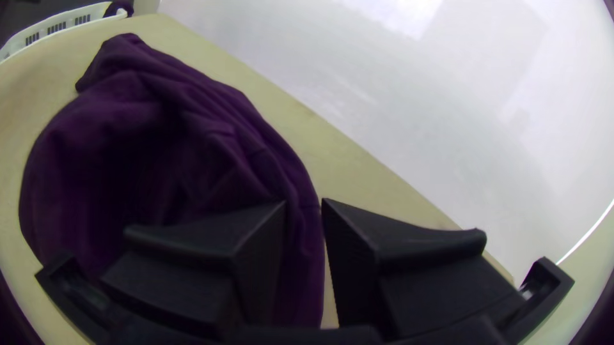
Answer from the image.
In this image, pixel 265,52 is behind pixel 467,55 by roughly 8.3 inches.
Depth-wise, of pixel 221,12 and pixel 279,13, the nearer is pixel 279,13.
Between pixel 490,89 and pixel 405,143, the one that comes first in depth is pixel 490,89.
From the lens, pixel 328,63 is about 17.8 inches away.
